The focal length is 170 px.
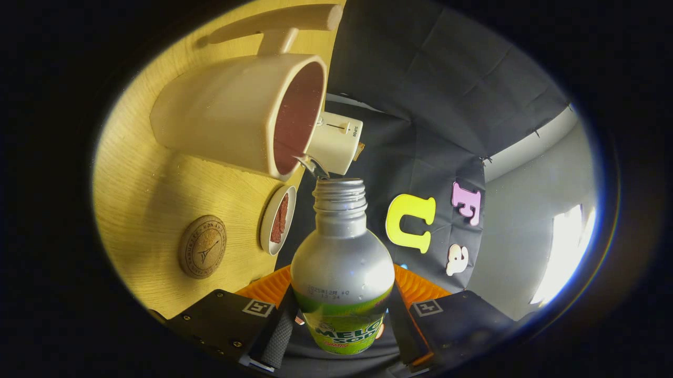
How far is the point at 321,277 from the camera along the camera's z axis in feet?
0.261

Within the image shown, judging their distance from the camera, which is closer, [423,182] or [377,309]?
[377,309]

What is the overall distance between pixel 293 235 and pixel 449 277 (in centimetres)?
93.0

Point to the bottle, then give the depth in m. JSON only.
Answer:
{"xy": [341, 263], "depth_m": 0.081}

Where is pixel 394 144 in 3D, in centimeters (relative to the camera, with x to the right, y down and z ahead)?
(28.7, -31.5, 85.6)

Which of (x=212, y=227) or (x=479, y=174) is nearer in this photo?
(x=212, y=227)

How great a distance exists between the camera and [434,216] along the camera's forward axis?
801mm

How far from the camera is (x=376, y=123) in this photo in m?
0.872

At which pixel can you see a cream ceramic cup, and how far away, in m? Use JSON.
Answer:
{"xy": [225, 116], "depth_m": 0.046}

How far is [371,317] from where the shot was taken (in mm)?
82

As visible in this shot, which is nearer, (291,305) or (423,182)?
(291,305)

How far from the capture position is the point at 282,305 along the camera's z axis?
0.074m

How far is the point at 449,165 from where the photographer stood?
920 millimetres

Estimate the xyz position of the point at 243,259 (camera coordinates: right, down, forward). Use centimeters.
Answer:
(-16.8, 12.6, 24.7)

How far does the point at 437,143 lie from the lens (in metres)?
0.939

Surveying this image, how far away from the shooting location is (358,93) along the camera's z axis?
0.794 m

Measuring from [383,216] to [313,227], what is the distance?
30.7cm

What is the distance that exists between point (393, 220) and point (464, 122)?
0.860 m

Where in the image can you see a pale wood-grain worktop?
(147,178)

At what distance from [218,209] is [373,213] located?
643mm
